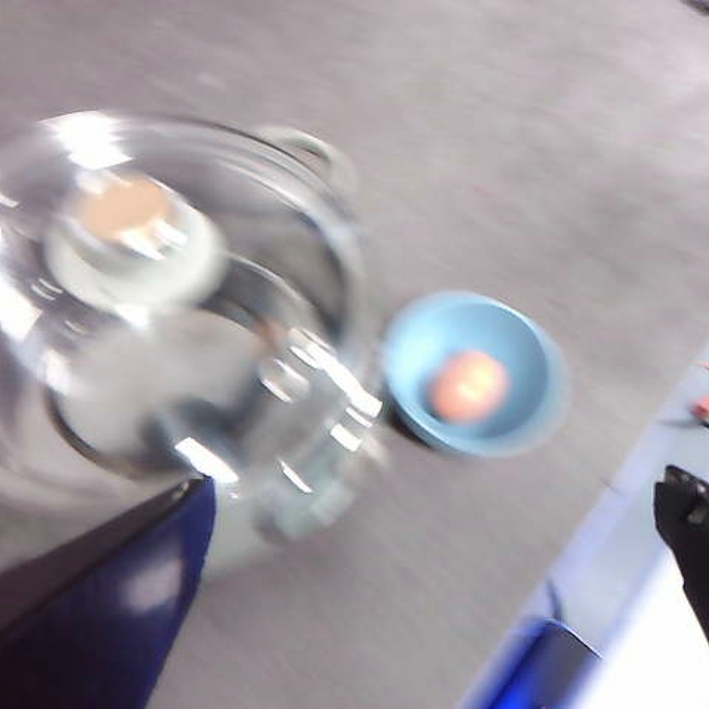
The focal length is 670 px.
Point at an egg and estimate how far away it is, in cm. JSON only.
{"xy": [471, 384], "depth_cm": 46.7}
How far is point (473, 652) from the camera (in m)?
0.417
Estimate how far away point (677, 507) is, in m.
0.124
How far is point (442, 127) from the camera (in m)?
0.640
